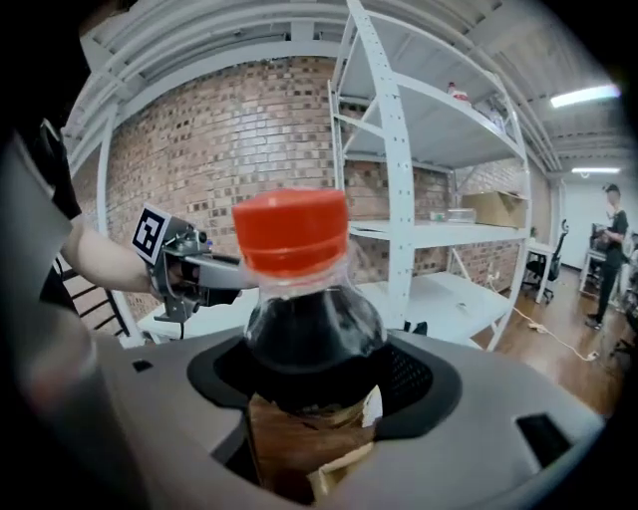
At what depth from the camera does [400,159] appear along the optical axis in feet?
0.90

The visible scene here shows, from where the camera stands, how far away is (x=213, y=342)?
0.06 m

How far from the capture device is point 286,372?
6.7 centimetres

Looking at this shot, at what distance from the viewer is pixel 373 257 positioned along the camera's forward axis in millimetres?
995

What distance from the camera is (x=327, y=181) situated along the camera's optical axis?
2.856ft

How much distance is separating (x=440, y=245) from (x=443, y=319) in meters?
0.46

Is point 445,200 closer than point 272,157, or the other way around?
point 272,157

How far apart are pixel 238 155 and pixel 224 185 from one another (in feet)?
0.69

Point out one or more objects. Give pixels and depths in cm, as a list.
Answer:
- bottle (303, 320): 6.8 cm

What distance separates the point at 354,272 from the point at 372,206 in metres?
0.45

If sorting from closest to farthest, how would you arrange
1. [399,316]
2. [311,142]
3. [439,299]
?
1. [399,316]
2. [439,299]
3. [311,142]

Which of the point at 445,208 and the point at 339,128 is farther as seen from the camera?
the point at 445,208

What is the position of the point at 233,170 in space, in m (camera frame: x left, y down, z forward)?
(0.534, -0.512, 0.807)

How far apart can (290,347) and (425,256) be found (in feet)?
4.18

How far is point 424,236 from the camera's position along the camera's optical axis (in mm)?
312

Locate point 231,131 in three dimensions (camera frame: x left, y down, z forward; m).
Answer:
(0.567, -0.785, 0.746)

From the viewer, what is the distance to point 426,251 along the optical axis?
1.02 metres

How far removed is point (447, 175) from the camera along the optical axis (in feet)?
3.00
